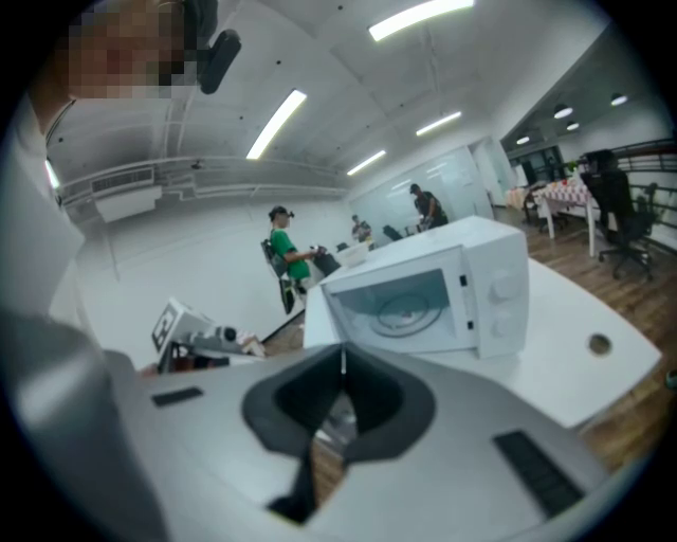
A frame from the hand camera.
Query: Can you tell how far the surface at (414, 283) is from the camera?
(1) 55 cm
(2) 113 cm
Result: 1
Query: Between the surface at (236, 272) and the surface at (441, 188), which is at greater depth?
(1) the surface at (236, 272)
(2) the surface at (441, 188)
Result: 2
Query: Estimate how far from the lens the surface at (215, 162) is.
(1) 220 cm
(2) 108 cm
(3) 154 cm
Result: 1
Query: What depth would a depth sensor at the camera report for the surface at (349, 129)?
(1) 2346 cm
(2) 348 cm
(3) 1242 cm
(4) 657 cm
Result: 2
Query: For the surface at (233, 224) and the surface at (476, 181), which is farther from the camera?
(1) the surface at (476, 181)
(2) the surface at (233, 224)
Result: 1
